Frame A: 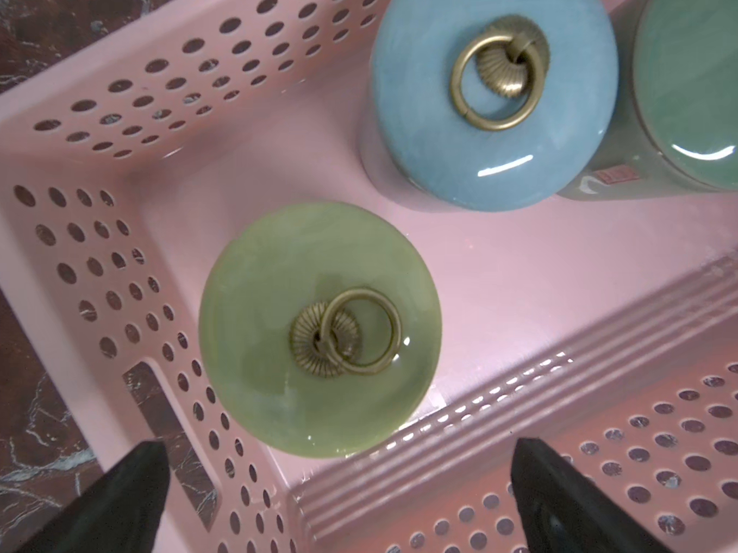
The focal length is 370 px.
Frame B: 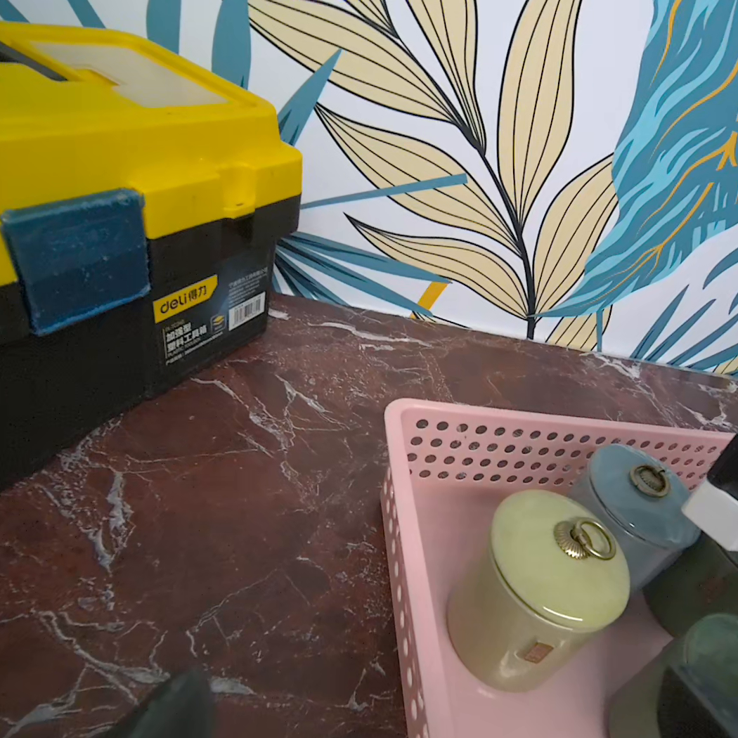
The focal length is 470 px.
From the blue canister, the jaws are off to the left as seen in the photo.
